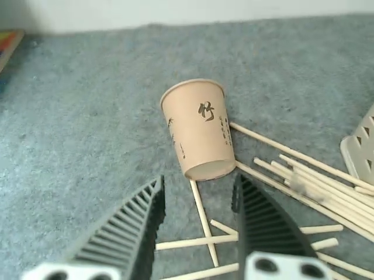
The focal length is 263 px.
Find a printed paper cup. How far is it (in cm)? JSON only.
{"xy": [198, 130], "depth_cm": 24.8}
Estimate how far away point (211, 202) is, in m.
0.268
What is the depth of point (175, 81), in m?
0.369
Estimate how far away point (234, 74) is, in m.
0.367
